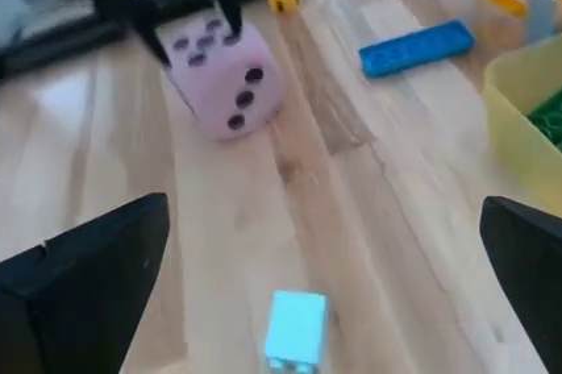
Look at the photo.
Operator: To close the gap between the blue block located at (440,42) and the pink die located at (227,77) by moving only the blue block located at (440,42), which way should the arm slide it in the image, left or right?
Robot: Left
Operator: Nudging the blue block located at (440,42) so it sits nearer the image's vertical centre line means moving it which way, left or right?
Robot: Left
